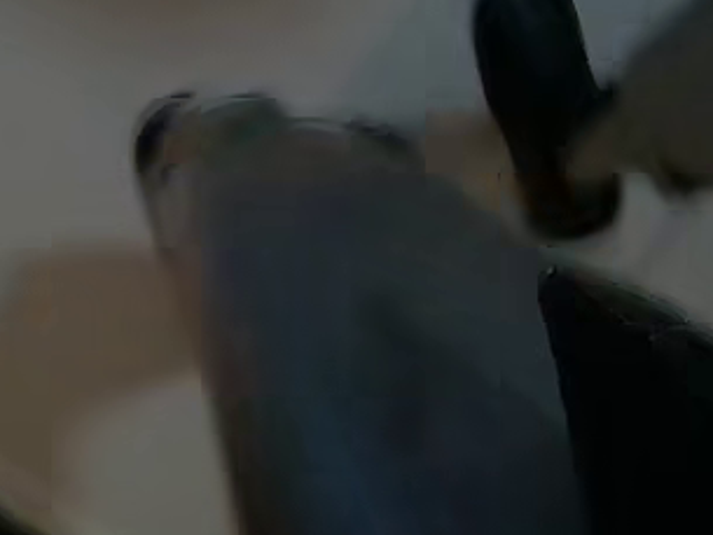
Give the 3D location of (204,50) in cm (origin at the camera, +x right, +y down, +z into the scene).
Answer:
(-9.9, -14.3, 61.3)

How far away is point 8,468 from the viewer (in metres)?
0.634

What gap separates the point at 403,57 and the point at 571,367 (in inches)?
22.03

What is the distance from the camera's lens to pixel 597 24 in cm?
66.9

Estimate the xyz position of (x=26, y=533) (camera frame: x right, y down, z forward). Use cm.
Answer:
(-22.7, 18.5, 64.5)

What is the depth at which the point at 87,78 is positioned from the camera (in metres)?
0.602

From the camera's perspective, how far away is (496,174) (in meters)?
0.668

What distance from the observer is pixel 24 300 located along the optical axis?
61.9cm

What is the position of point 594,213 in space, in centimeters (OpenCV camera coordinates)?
(15.3, -3.6, 65.1)

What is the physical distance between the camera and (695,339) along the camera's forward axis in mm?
96

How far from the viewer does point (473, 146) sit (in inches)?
26.17

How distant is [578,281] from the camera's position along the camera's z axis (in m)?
0.108

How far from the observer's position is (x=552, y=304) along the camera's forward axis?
0.109 meters
